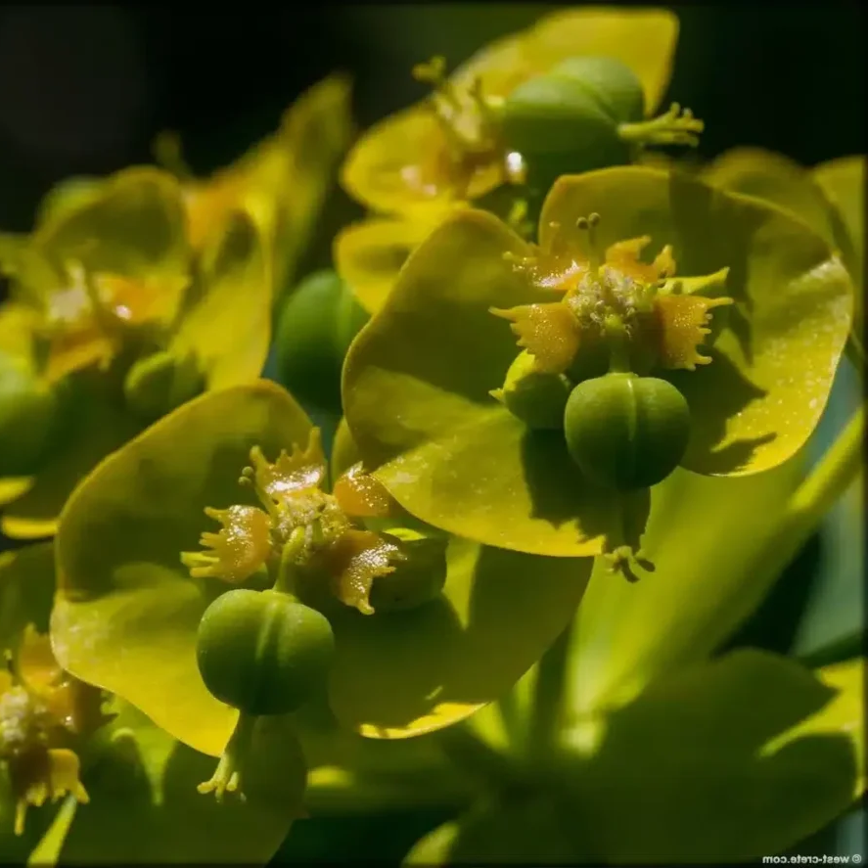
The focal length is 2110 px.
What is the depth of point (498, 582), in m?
0.08
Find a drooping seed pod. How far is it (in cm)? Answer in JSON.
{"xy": [263, 651], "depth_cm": 7.4}
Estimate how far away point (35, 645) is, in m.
0.08
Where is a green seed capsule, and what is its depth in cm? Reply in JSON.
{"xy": [317, 338], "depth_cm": 8.9}
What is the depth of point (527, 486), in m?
0.08
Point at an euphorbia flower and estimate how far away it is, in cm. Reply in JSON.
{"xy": [340, 559], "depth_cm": 7.7}
